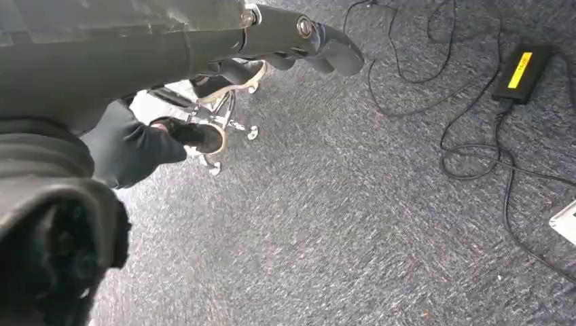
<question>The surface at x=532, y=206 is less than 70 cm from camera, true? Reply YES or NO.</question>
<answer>YES.</answer>
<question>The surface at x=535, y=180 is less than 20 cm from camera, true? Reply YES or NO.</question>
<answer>NO.</answer>
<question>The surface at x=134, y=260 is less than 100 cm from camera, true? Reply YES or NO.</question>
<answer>NO.</answer>
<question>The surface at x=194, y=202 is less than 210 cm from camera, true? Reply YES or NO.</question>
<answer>YES.</answer>
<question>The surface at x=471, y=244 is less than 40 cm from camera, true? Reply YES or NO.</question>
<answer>NO.</answer>
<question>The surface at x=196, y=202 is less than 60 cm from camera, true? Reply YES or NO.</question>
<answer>NO.</answer>
